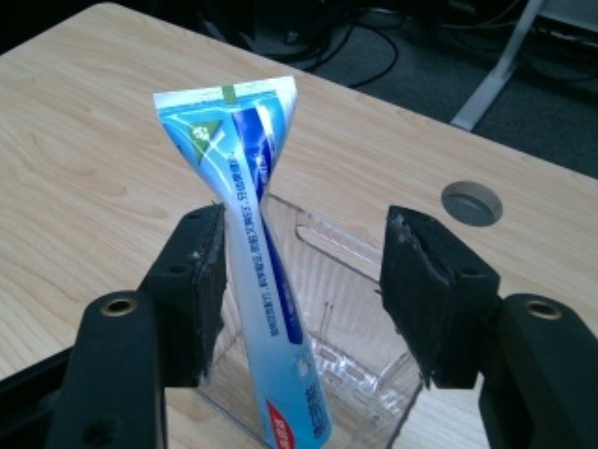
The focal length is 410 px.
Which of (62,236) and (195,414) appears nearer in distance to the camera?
(195,414)

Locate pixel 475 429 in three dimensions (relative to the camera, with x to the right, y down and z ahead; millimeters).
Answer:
(105, 122, 248)

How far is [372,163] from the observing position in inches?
14.80

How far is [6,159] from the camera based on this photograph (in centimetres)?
36.7

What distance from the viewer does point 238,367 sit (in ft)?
0.867

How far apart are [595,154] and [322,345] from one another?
1.420 metres

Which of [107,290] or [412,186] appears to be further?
[412,186]

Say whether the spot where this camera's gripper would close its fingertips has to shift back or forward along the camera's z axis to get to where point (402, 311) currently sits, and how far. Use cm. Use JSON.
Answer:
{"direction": "back", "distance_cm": 1.9}

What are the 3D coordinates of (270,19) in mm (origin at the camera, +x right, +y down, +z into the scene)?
(-115, -803, 1583)

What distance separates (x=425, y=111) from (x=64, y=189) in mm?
1308

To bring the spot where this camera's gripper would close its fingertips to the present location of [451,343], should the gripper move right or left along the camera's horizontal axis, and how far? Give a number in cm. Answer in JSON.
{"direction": "right", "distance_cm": 2.7}

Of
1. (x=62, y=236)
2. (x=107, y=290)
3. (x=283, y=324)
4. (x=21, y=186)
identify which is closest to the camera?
(x=283, y=324)

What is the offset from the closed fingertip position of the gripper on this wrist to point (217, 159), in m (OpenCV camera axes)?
(-0.033, -0.032, 0.044)

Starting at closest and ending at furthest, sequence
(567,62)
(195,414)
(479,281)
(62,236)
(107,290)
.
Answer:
(479,281), (195,414), (107,290), (62,236), (567,62)

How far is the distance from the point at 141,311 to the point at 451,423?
242 mm

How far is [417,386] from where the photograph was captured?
0.504ft

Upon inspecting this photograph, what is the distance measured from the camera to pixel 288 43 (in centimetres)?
161.6

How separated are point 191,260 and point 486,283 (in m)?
0.053

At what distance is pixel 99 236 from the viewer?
1.049 feet

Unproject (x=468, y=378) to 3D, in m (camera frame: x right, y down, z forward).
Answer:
(0.032, 0.030, 0.080)

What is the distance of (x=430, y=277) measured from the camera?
8.1 centimetres

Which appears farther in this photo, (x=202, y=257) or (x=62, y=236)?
(x=62, y=236)

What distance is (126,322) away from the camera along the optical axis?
0.205 feet

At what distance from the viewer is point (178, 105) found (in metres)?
0.162

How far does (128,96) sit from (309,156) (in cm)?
21.4

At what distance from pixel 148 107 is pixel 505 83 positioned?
1.484 meters

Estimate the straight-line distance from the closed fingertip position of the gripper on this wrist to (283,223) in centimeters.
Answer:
9.3
